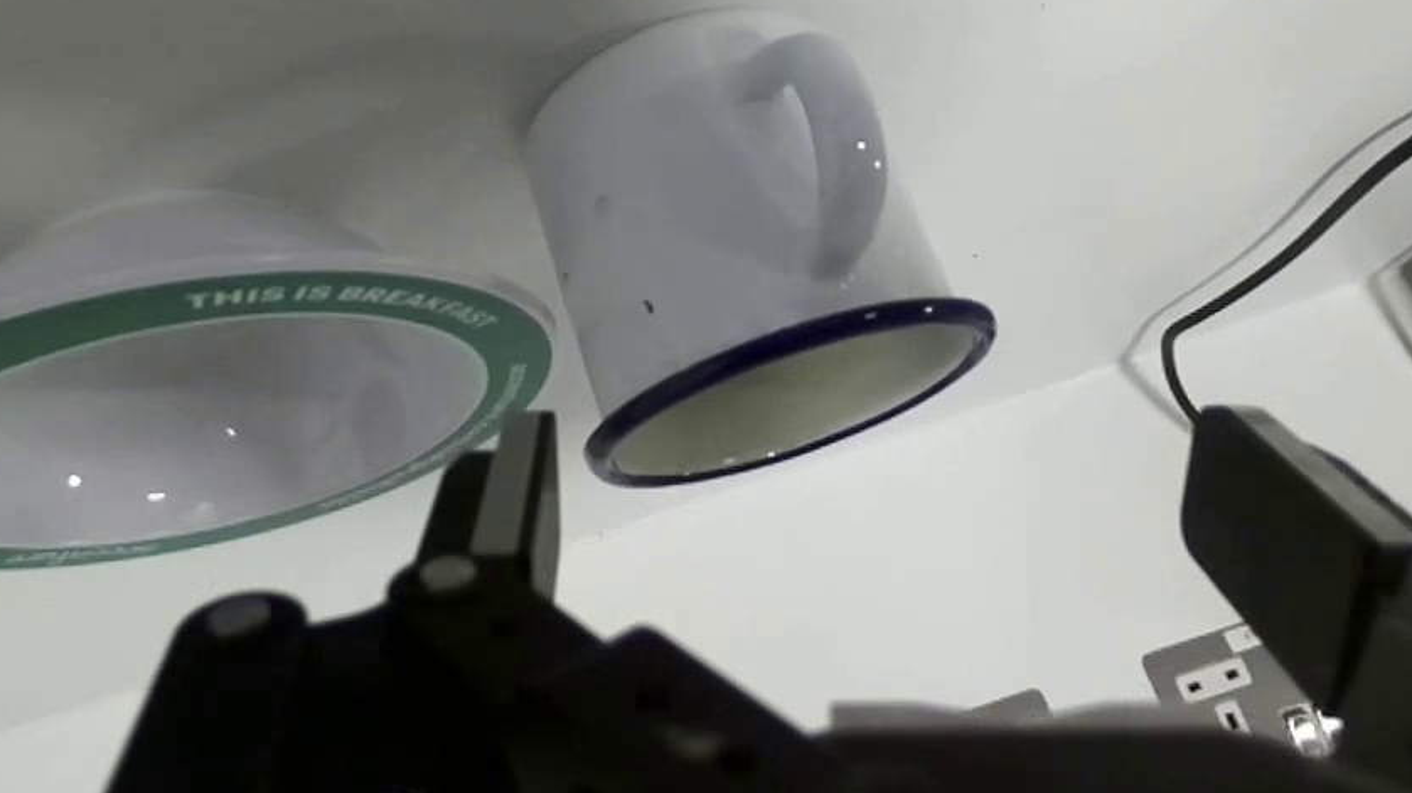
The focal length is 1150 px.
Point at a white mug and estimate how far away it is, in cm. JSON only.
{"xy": [772, 322], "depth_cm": 21.5}
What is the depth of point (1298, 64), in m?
0.37
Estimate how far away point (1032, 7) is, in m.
0.29
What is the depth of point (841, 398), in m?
0.27
